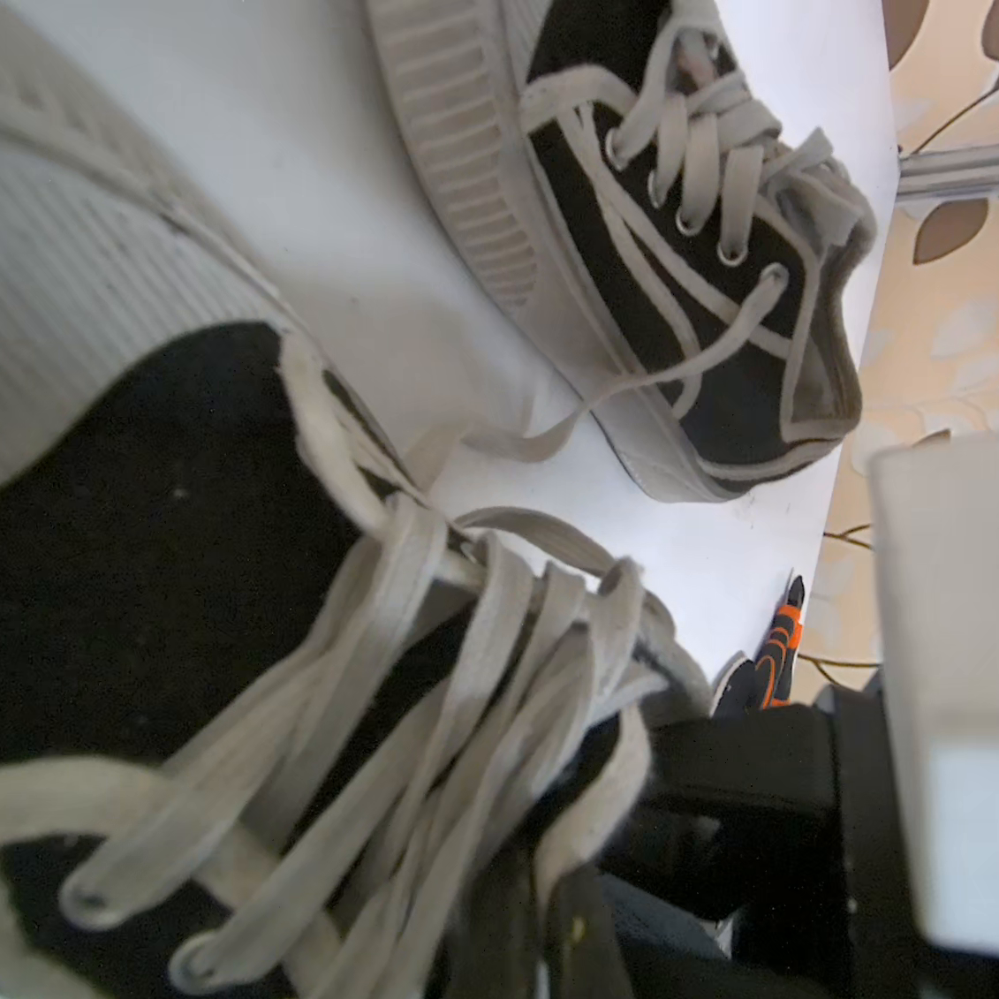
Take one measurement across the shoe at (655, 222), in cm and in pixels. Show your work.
True size ≈ 10.9 cm
Endpoints: (471, 267), (847, 177)
Size in pixels = √((847 − 471)² + (267 − 177)²) = 387 px
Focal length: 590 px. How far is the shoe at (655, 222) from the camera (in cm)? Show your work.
Depth = focal length × true size ÷ size in pixels = 590 × 10.9 ÷ 387 = 16.6 cm
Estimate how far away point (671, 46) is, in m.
0.15
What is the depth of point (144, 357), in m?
0.09
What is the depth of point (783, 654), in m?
0.50
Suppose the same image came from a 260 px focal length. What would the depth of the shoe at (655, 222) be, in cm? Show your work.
Depth = focal length × true size ÷ size in pixels = 260 × 10.9 ÷ 387 = 7.3 cm
